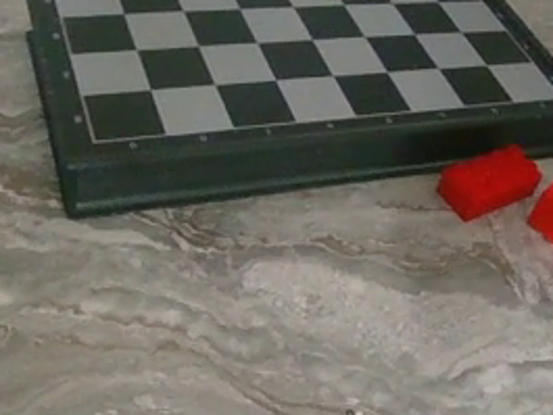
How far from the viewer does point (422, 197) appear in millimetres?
526

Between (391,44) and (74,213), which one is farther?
(391,44)

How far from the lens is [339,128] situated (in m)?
0.498

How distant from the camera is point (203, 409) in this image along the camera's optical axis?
15.67 inches

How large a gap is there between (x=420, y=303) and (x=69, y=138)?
0.215 meters

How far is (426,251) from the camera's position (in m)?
0.492

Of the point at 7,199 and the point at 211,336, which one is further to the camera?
the point at 7,199

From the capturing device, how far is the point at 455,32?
1.952 feet

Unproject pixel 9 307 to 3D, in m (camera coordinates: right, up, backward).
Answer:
(-0.134, -0.051, -0.423)

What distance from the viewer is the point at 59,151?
17.71 inches

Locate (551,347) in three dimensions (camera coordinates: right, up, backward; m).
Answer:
(0.157, -0.079, -0.455)

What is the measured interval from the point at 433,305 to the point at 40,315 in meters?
0.212

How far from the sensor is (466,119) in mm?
524

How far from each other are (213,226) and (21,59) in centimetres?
19.0

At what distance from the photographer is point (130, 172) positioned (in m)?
0.460

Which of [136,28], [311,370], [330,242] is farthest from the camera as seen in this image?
[136,28]

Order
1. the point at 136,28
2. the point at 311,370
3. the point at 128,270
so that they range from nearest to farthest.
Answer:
the point at 311,370 < the point at 128,270 < the point at 136,28

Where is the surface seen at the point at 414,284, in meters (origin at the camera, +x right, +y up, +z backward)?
(0.080, -0.045, -0.473)

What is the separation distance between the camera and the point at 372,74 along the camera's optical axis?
542 mm

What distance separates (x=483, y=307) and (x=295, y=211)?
12.6 cm

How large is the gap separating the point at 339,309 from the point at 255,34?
0.671 feet

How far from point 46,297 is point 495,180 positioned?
0.280 metres
